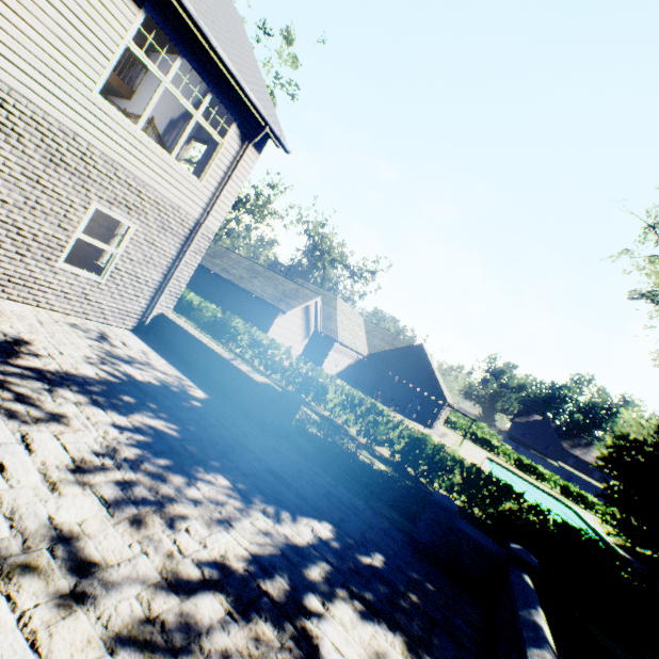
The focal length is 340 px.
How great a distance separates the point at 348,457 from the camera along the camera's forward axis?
1038 cm

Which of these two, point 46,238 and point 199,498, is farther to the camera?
point 46,238

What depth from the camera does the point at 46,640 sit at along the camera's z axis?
7.09 feet

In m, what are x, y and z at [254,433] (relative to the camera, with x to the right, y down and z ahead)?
(-1.55, 2.14, 7.07)

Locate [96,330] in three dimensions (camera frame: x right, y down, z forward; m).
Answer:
(-5.38, 0.01, 7.94)

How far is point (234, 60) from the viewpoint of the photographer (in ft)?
27.9

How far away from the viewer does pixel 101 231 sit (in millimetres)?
12031

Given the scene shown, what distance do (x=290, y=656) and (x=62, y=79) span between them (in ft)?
29.7

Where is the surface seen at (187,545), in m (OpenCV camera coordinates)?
(-1.42, 2.15, 3.44)

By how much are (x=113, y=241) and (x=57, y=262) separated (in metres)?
5.06

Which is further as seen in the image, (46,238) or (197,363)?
(197,363)

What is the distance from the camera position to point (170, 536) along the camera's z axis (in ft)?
11.2

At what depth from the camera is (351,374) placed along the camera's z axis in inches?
1532

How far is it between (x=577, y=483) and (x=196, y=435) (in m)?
87.9

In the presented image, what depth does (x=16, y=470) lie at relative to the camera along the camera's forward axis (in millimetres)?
3216

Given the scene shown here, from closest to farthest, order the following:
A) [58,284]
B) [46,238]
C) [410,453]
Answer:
[46,238] → [58,284] → [410,453]

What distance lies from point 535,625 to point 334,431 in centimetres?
1070

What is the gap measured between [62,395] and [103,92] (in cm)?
982

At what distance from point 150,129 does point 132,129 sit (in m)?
6.32

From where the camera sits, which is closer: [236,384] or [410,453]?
[236,384]

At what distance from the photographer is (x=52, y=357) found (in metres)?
5.61

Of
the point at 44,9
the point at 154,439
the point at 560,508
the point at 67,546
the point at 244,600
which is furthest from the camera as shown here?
the point at 560,508

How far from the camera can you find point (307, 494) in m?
5.79
